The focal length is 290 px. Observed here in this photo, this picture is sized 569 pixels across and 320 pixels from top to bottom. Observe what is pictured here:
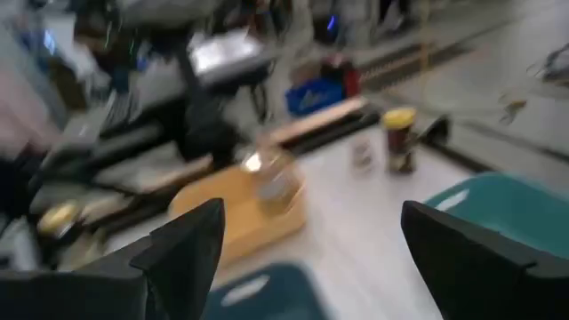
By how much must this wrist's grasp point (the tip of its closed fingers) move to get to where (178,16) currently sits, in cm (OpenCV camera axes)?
(-12.2, -16.6, 18.1)

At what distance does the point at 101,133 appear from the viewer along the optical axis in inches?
34.00

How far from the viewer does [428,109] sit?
7.424ft

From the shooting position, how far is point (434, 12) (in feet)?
14.145

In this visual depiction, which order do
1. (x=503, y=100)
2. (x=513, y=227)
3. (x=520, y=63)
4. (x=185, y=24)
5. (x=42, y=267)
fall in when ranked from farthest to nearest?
1. (x=520, y=63)
2. (x=503, y=100)
3. (x=42, y=267)
4. (x=513, y=227)
5. (x=185, y=24)

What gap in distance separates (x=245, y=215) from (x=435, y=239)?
453 mm

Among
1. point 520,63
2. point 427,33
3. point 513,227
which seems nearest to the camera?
point 513,227

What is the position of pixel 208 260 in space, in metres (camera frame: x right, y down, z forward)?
(-0.025, 0.031, 0.089)

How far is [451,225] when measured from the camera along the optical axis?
82 mm

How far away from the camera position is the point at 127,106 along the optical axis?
95.7 cm

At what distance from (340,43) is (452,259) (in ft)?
14.932

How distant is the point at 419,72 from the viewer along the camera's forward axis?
292.8cm

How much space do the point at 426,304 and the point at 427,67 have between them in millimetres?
3193

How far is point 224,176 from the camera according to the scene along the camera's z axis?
51.5cm

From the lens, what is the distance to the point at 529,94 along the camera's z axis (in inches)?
83.28

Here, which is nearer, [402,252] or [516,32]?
[402,252]

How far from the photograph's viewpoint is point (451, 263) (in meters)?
0.080

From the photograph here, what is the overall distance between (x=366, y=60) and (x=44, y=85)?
12.460ft

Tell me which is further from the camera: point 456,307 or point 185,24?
point 185,24

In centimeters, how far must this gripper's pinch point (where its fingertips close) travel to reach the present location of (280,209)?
37.0

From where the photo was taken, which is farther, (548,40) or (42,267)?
(548,40)

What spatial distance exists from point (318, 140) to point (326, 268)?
1.096 ft

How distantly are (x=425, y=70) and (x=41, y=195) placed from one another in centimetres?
319.5

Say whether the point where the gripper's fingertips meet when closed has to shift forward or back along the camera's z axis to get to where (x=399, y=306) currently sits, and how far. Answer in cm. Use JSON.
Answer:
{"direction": "forward", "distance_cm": 22.1}

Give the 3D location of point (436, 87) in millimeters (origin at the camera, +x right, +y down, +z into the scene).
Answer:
(1320, -662, 2555)

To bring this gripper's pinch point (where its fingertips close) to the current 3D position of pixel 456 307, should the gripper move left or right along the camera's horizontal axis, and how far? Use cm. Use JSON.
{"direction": "right", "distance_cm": 3.5}

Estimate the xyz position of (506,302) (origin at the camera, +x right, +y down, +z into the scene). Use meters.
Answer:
(0.048, 0.031, 0.063)
